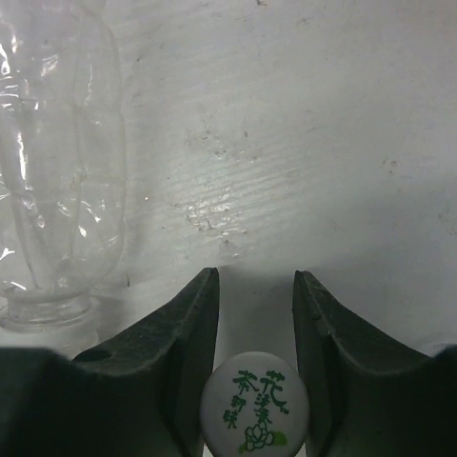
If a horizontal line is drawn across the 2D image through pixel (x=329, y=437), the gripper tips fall above it.
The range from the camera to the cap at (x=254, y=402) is 9.0cm.
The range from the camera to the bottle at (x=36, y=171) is 12.8cm.
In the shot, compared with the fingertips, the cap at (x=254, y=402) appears lower.
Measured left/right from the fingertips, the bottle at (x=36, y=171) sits 6.8cm left.
